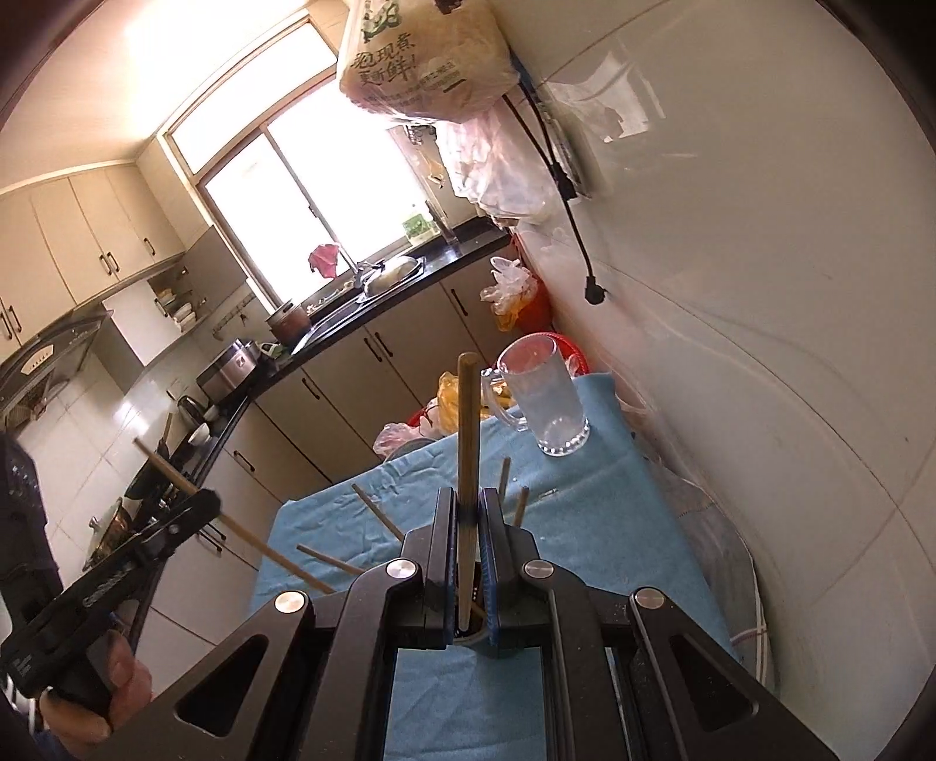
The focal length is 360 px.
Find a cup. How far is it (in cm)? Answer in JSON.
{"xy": [547, 413], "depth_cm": 45.7}
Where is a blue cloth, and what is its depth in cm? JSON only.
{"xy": [599, 518], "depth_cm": 38.4}
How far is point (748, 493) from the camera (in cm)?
33.3
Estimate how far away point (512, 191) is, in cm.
51.9
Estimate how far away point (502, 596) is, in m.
0.073
